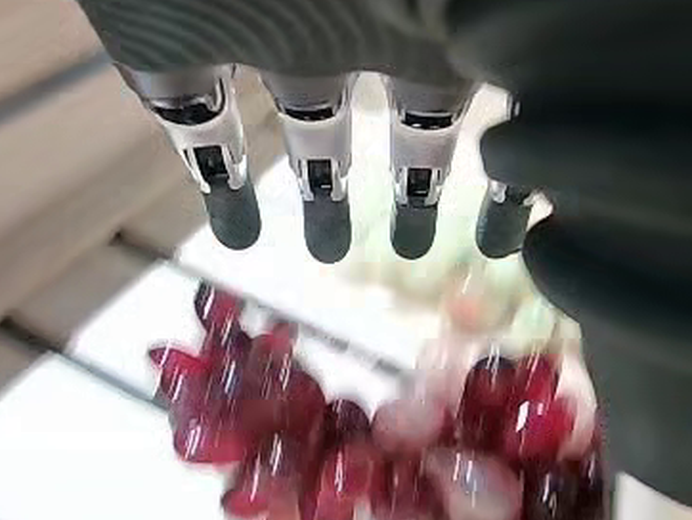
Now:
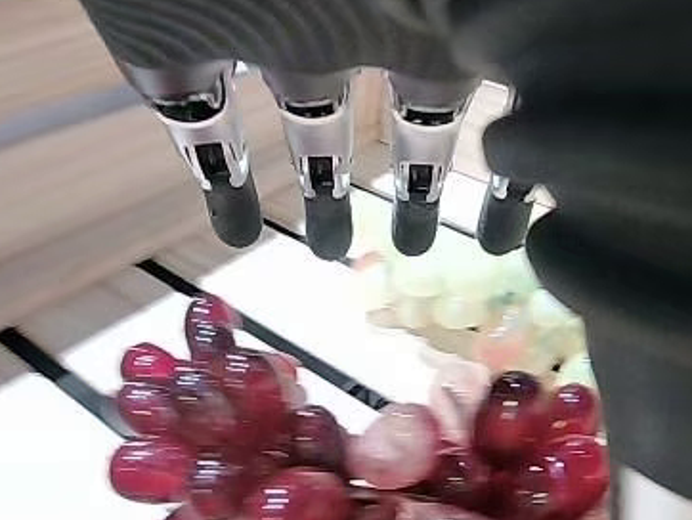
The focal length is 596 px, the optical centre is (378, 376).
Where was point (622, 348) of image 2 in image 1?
on the gripper
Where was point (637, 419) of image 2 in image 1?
on the gripper
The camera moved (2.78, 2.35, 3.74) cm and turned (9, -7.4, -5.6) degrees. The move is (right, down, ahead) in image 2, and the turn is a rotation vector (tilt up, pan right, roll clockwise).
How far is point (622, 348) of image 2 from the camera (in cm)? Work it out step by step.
Match in image 1: it moves with the camera, so can't triangulate
Depth by eye ≈ 6.7 cm
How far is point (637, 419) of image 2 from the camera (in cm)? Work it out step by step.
Match in image 1: it moves with the camera, so can't triangulate
Depth by eye ≈ 7.2 cm
